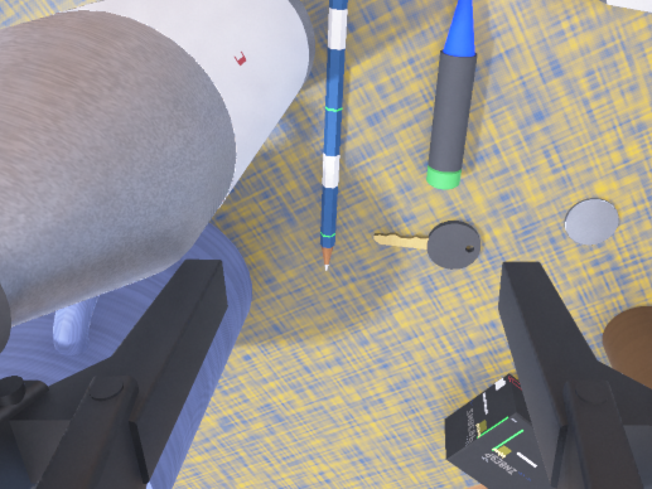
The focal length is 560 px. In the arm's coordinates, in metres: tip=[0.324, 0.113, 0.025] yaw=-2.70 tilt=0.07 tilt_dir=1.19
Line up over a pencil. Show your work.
Pencil: pixel (334, 90)
Where the gripper would land: (390, 110)
Offset right in the picture ≈ -0.023 m
Offset up in the picture ≈ 0.011 m
Picture right, in the arm's axes = (cos(yaw), sin(yaw)) = (cos(-2.70), sin(-2.70)) = (-0.904, -0.427)
Picture up, in the arm's axes = (-sin(yaw), cos(yaw)) = (0.427, -0.904)
Move = offset right · picture right + offset up · picture up = -0.023 · (-0.904, -0.427) + 0.011 · (0.427, -0.904) = (0.025, 0.000) m
Goal = tip + move = (0.324, 0.113) + (0.025, 0.000) = (0.349, 0.113) m
Distance to move = √(0.025² + 0.000²) = 0.025 m
Already lined up (within 0.02 m)? 0.025 ≥ 0.02, so no
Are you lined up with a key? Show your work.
Key: pixel (442, 243)
Where the gripper would land: (390, 110)
Offset right in the picture ≈ 0.025 m
Offset up in the picture ≈ -0.063 m
Picture right, in the arm's axes = (cos(yaw), sin(yaw)) = (cos(-2.70), sin(-2.70)) = (-0.904, -0.427)
Picture up, in the arm's axes = (-sin(yaw), cos(yaw)) = (0.427, -0.904)
Move = offset right · picture right + offset up · picture up = 0.025 · (-0.904, -0.427) + (-0.063) · (0.427, -0.904) = (-0.050, 0.046) m
Goal = tip + move = (0.324, 0.113) + (-0.050, 0.046) = (0.274, 0.159) m
Distance to move = √((-0.050)² + 0.046²) = 0.068 m
Lined up (within 0.02 m)? 0.068 ≥ 0.02, so no
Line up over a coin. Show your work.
Coin: pixel (592, 221)
Where the gripper would land: (390, 110)
Offset right in the picture ≈ 0.091 m
Offset up in the picture ≈ -0.049 m
Picture right, in the arm's axes = (cos(yaw), sin(yaw)) = (cos(-2.70), sin(-2.70)) = (-0.904, -0.427)
Picture up, in the arm's axes = (-sin(yaw), cos(yaw)) = (0.427, -0.904)
Move = offset right · picture right + offset up · picture up = 0.091 · (-0.904, -0.427) + (-0.049) · (0.427, -0.904) = (-0.103, 0.005) m
Goal = tip + move = (0.324, 0.113) + (-0.103, 0.005) = (0.221, 0.118) m
Distance to move = √((-0.103)² + 0.005²) = 0.103 m
Already lined up (within 0.02 m)? 0.103 ≥ 0.02, so no
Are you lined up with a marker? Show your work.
Marker: pixel (453, 96)
Where the gripper would land: (390, 110)
Offset right in the picture ≈ 0.025 m
Offset up in the picture ≈ 0.011 m
Picture right, in the arm's axes = (cos(yaw), sin(yaw)) = (cos(-2.70), sin(-2.70)) = (-0.904, -0.427)
Picture up, in the arm's axes = (-sin(yaw), cos(yaw)) = (0.427, -0.904)
Move = offset right · picture right + offset up · picture up = 0.025 · (-0.904, -0.427) + 0.011 · (0.427, -0.904) = (-0.018, -0.021) m
Goal = tip + move = (0.324, 0.113) + (-0.018, -0.021) = (0.306, 0.092) m
Distance to move = √((-0.018)² + (-0.021)²) = 0.028 m
Lined up (within 0.02 m)? 0.028 ≥ 0.02, so no
